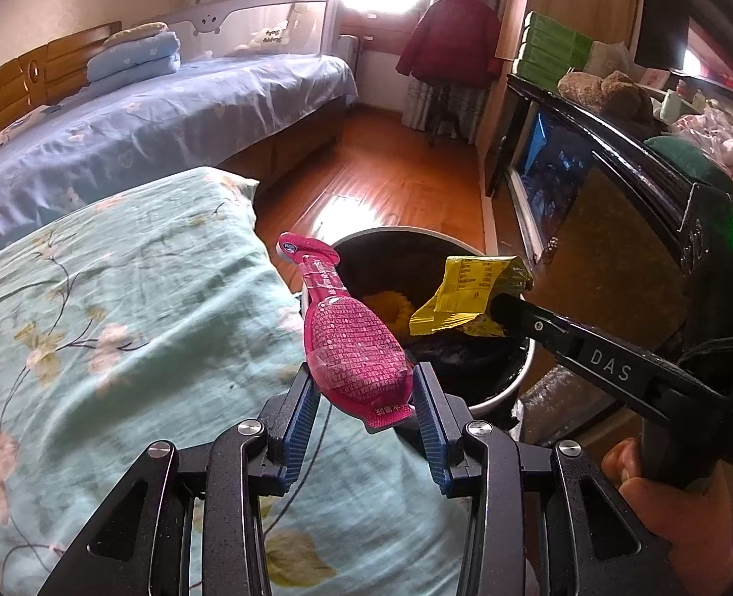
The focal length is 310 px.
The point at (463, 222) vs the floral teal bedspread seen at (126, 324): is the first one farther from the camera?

Yep.

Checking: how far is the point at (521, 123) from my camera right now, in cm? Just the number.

87.9

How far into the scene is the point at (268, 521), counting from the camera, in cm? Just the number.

11.2

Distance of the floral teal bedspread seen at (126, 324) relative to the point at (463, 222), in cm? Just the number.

125.1

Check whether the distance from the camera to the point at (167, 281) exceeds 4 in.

Yep.

